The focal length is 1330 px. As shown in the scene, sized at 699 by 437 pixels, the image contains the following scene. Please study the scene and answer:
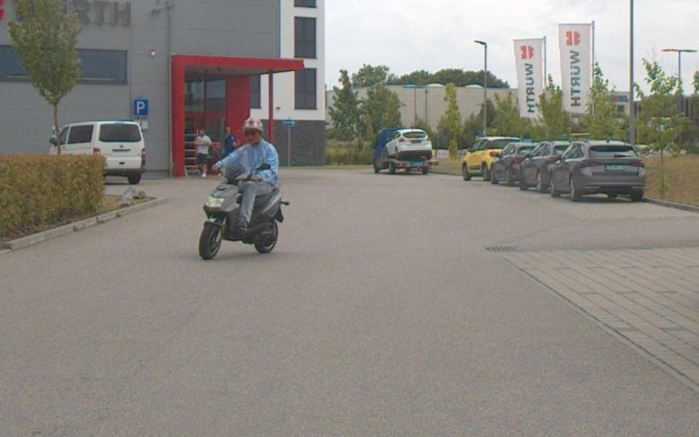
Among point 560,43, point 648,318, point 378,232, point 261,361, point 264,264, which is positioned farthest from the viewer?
point 560,43

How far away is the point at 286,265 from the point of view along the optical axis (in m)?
16.0

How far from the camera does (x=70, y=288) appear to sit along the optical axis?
43.6 ft

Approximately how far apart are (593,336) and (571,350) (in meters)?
0.71

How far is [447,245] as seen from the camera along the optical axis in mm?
18991

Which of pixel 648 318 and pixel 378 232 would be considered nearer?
pixel 648 318

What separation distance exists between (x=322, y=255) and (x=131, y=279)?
3.74 m

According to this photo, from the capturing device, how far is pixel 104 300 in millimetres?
12142

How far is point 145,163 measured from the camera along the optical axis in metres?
43.6

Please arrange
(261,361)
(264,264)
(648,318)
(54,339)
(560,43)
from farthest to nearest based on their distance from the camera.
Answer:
(560,43) > (264,264) > (648,318) > (54,339) > (261,361)

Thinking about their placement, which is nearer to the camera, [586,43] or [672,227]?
[672,227]

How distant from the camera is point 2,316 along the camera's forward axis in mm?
11103

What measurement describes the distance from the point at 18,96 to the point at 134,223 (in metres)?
25.0

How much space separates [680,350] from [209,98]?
4643 cm

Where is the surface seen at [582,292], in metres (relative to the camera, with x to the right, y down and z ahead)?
(2.35, 0.70, 13.44)

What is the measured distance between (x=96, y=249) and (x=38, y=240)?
137 centimetres

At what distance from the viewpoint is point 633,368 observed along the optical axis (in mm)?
9026

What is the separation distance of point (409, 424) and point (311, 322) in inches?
154

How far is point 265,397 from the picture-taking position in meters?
7.79

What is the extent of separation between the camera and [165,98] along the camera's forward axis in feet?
164

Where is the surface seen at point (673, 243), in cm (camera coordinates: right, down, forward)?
(455, 34, 1867)

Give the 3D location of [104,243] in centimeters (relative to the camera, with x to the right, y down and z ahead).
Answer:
(-343, 33, 1876)

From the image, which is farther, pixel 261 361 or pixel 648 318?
pixel 648 318
